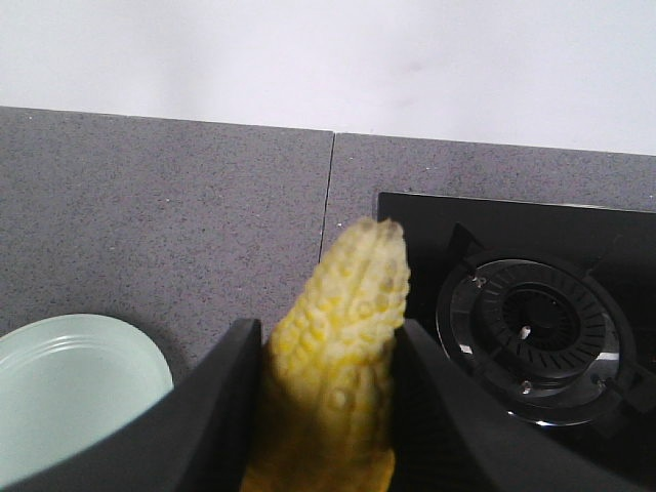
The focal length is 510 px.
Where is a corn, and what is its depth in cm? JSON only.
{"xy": [324, 405], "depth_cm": 10.3}
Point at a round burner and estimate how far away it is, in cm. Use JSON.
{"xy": [529, 323], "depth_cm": 45.5}
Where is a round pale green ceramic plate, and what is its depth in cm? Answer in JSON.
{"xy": [80, 374], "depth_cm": 44.6}
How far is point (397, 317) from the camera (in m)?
0.114
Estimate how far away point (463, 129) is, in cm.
65.1
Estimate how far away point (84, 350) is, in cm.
45.9
